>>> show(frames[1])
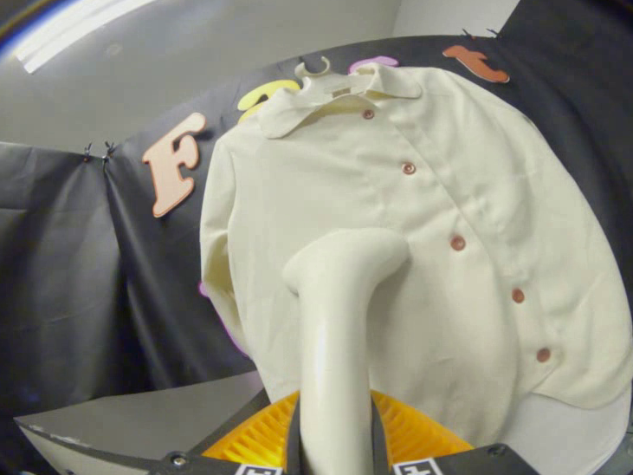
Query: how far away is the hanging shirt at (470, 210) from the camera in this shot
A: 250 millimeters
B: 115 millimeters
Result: A
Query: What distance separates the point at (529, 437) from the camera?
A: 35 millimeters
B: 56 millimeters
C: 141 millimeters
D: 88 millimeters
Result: C
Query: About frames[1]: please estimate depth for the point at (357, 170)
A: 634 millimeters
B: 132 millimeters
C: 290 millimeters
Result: C
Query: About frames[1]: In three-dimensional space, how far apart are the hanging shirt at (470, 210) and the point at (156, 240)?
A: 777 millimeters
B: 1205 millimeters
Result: A
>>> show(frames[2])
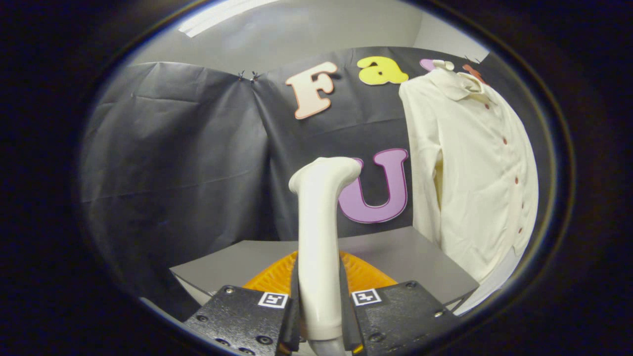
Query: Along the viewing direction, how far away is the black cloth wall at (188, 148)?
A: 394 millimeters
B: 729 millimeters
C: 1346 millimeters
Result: A
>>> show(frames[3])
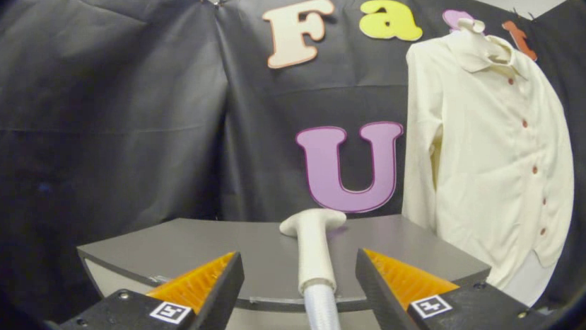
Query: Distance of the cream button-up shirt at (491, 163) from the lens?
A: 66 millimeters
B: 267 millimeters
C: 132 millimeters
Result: B
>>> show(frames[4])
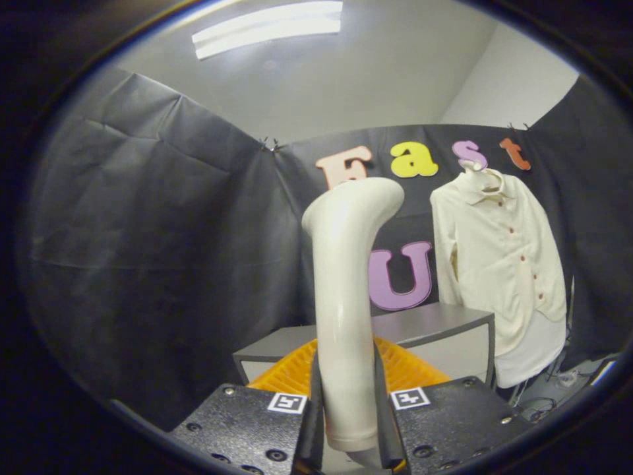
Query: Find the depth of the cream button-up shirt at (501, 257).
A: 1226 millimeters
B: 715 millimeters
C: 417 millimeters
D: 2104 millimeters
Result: C
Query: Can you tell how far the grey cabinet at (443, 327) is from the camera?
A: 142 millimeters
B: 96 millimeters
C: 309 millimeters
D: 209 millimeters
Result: C
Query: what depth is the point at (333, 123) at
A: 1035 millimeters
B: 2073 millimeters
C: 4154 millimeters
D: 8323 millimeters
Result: B
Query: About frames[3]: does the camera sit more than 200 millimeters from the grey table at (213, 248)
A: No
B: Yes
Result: B
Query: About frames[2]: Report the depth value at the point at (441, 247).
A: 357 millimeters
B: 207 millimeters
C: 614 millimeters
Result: B
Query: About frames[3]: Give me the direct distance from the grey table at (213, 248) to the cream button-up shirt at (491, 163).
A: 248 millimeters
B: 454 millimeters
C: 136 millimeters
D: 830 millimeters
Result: B
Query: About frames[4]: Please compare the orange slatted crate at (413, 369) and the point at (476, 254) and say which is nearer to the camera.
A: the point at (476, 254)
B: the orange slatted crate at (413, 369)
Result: B
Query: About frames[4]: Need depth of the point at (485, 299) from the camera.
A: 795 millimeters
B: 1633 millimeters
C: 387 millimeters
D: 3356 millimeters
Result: C
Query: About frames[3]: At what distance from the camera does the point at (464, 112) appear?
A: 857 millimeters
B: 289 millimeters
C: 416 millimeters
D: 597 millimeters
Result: B
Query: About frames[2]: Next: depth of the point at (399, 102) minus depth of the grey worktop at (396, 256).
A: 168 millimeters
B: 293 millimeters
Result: B
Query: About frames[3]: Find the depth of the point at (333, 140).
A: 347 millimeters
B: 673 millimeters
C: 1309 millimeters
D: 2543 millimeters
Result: B
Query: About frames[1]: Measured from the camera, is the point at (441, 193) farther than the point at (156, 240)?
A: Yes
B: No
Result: B
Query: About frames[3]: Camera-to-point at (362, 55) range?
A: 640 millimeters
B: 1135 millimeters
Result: A
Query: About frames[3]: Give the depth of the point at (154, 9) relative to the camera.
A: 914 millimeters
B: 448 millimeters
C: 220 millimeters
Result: B
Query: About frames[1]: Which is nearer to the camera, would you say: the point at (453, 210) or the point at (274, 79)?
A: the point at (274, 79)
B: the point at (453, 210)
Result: B
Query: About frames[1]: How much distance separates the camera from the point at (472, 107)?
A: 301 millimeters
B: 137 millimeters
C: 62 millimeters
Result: A
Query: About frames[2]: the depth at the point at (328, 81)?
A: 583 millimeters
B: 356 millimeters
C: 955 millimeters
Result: A
